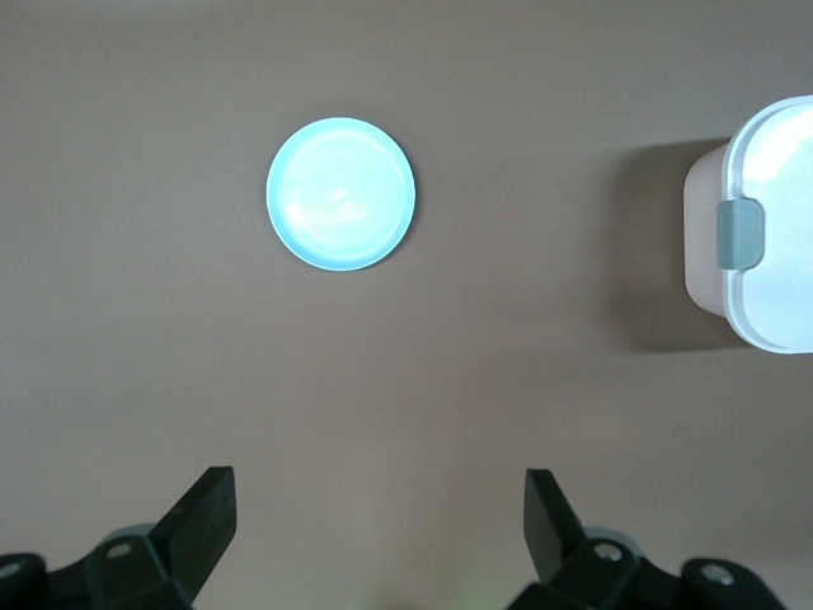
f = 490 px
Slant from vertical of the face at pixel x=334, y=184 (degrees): 89
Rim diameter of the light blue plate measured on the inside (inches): 6.6
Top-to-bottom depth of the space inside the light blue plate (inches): 0.5
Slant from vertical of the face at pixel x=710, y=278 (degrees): 8
